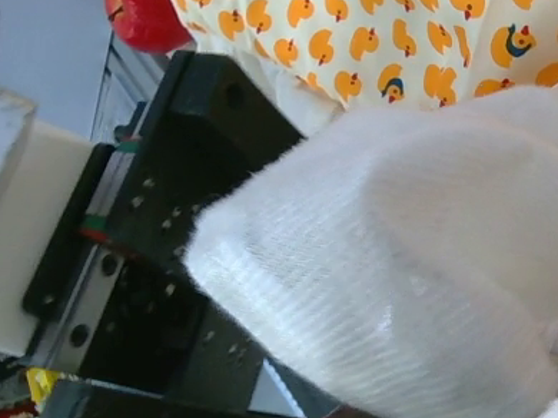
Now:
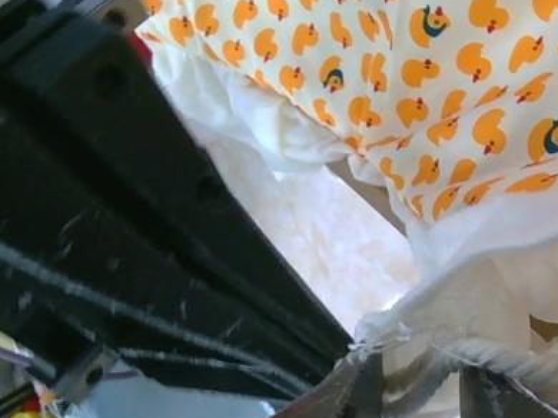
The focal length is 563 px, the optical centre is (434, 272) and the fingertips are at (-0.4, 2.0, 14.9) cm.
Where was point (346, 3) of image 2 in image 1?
[415, 12]
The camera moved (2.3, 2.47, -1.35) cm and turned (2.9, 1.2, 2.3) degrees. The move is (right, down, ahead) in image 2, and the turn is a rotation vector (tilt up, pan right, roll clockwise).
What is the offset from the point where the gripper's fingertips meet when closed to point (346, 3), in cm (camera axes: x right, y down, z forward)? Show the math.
In image 1: (415, 12)
Lens distortion: small
Without the rotation = (415, 12) rotated by (-2.9, -1.2, -2.3) degrees = (394, 47)
Shift in x = 394 - 346 = 48 px
Pixels from centre = 394 - 434 = -40 px
Depth = (focal length * move right - pixels from centre * move ahead) / shift = (563 * 2.3 - (-40) * (-1.35)) / 48 = (1294.9 - 54) / 48 = 1240.9 / 48 = 25.9 cm
Right of the camera = (x - centre x) * depth / focal length = (346 - 434) * 25.9 / 563 = -4.0 cm
Down from the camera = (y - centre y) * depth / focal length = (3 - 272) * 25.9 / 563 = -12.4 cm
From the fingertips = (right, down, depth) - fingertips = (-4.0, -12.4, 25.9) - (-0.4, 2.0, 14.9) = (-3.6, -14.4, 11.0) cm
Would the fingertips close on that exact spot? no
